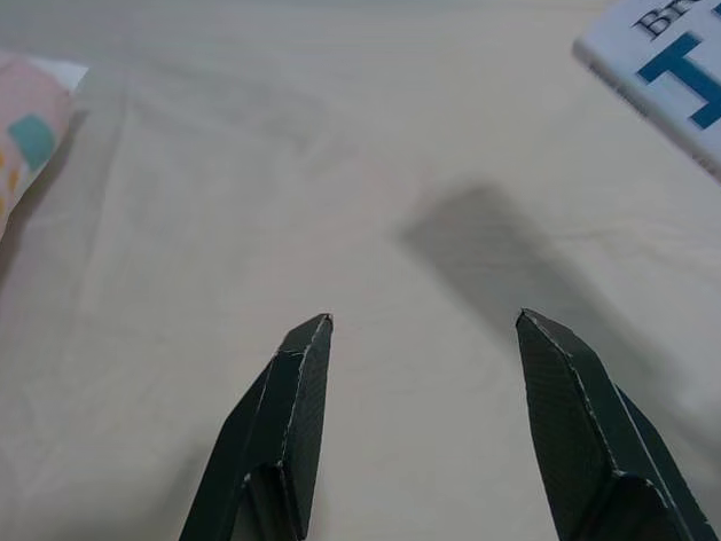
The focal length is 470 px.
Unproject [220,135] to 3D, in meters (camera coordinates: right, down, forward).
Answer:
(-0.137, -0.132, 0.460)

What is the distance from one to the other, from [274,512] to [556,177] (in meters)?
0.432

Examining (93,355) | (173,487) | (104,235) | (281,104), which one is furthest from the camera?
(281,104)

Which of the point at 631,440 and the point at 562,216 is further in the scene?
the point at 562,216

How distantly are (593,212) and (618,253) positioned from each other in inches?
2.14

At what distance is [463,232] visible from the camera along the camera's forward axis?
0.375 m

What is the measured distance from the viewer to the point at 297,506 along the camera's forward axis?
7.4 centimetres

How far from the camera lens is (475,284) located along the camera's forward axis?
1.101 ft

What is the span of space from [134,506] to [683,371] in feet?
1.011

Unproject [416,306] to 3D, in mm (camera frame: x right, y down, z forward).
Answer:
(38, 25, 319)

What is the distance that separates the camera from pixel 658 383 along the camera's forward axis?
0.271 meters

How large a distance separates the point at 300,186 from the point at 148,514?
0.889 feet

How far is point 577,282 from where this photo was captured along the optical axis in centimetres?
33.5

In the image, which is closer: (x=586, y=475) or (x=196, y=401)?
(x=586, y=475)

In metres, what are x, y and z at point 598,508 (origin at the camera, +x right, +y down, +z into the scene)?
(0.035, 0.035, 0.069)

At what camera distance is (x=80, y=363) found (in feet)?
0.905

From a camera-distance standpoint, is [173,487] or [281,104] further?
[281,104]

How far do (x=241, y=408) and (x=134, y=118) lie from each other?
0.480 m

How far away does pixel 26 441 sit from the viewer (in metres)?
0.241

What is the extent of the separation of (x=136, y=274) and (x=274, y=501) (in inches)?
11.69

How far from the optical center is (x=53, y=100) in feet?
1.265

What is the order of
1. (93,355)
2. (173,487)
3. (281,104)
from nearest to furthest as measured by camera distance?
(173,487) → (93,355) → (281,104)

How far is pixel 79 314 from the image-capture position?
302mm
